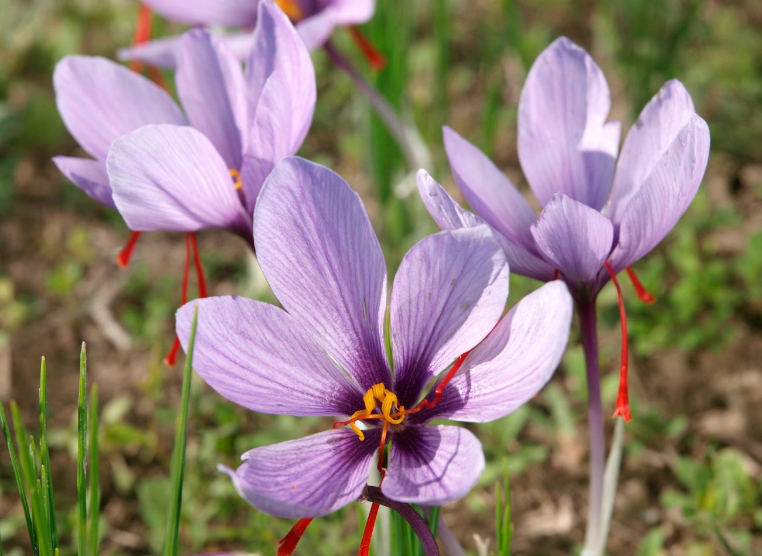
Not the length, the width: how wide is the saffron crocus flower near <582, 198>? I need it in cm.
Roughly 4.4 centimetres.

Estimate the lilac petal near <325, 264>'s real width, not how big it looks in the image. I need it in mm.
Something like 17 millimetres.

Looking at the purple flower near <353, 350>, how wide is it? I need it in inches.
Approximately 2.1 inches.

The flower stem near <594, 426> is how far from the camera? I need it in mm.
About 201 millimetres.

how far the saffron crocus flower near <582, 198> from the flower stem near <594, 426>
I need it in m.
Approximately 0.038 metres.

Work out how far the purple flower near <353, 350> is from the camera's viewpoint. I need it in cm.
That's 18.2 centimetres.

